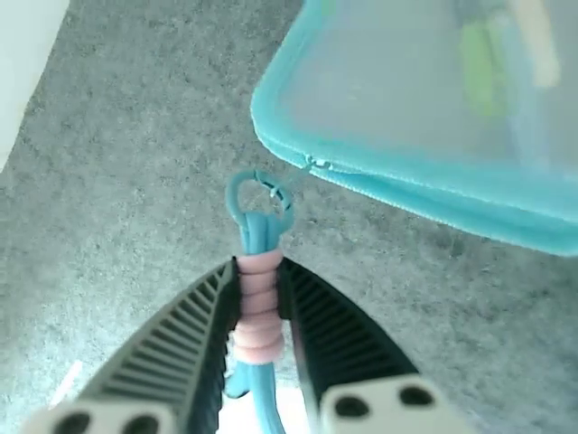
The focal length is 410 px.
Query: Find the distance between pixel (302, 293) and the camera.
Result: 11.2 centimetres.
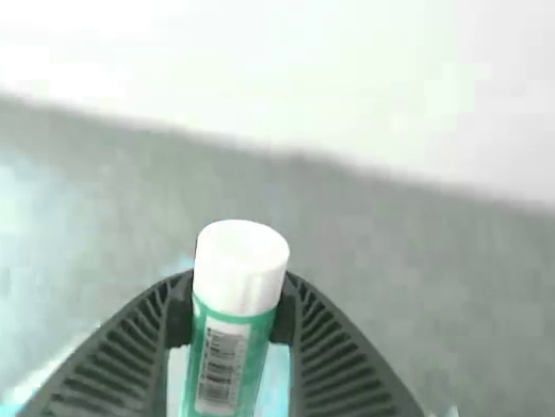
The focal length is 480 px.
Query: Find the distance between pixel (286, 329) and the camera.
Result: 11.9 centimetres.
